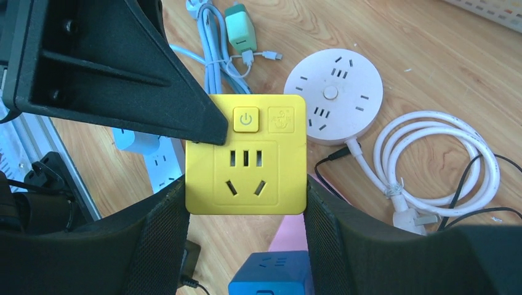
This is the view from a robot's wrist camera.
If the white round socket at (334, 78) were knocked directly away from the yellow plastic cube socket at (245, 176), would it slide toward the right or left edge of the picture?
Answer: right
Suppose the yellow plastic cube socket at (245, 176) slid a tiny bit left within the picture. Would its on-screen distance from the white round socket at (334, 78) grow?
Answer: yes
